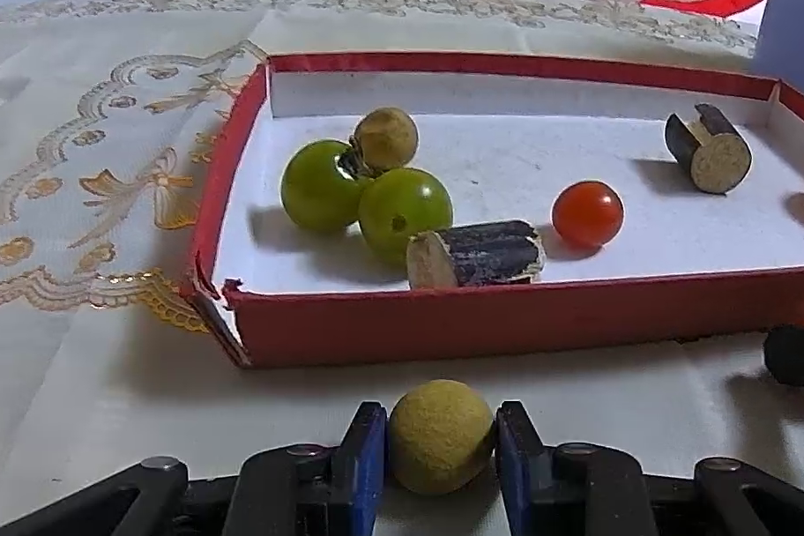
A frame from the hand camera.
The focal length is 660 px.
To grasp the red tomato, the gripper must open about 1 inch.
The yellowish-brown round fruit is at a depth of 6 inches.
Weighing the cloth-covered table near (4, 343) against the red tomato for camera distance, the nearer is the cloth-covered table.
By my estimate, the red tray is 8 inches from the camera.
